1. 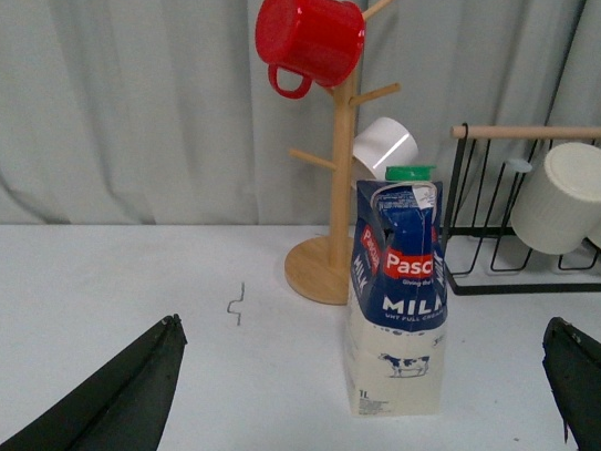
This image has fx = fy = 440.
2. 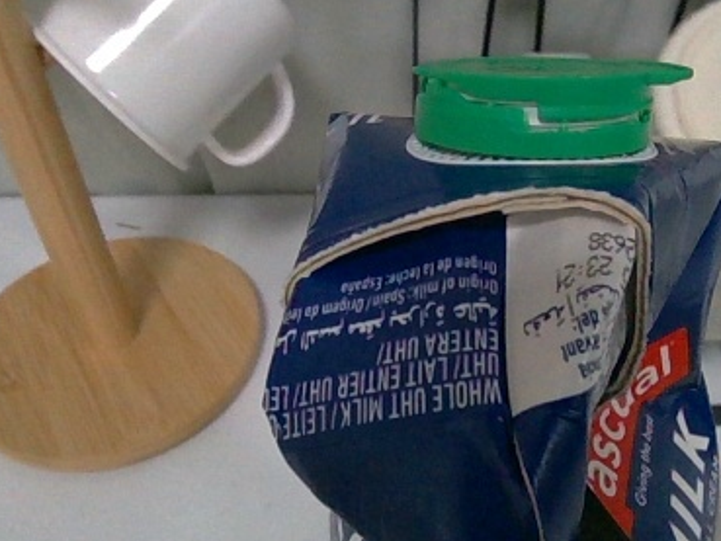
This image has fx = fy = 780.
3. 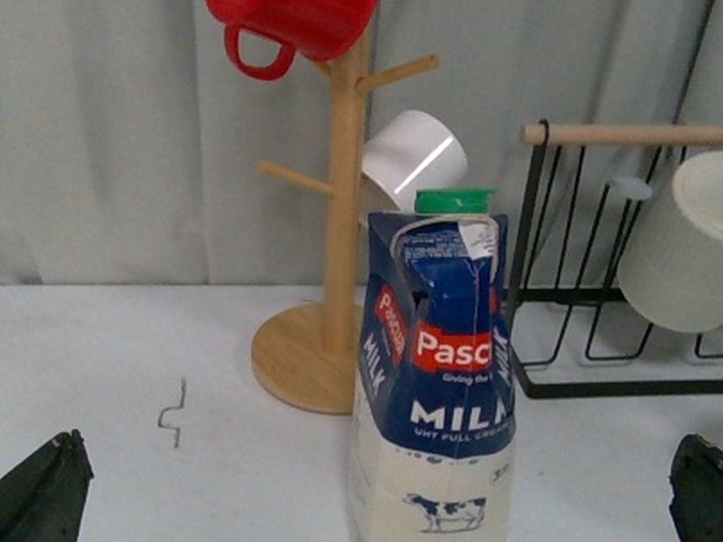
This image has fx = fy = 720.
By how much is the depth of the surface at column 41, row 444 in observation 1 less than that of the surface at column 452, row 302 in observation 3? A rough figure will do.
0.20 metres
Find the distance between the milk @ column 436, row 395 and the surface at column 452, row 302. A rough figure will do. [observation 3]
around 0.04 metres
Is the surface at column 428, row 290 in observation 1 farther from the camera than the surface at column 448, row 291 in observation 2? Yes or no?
yes
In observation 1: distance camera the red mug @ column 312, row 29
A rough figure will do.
around 0.34 metres
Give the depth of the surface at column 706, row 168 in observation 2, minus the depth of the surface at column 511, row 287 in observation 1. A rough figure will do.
-0.41 metres
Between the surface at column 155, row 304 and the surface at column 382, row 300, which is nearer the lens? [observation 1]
the surface at column 382, row 300
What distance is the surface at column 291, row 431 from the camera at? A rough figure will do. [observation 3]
around 0.47 metres
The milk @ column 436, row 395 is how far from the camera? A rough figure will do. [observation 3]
around 0.28 metres
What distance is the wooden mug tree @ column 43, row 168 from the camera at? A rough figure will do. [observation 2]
around 0.28 metres
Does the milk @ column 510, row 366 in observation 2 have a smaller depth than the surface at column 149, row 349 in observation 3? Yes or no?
yes
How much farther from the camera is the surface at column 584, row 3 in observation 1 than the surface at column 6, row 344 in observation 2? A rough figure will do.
0.12 metres
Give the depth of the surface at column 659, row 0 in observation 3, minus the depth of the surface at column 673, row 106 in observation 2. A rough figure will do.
0.31 metres
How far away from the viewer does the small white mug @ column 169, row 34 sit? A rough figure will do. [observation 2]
around 0.25 metres
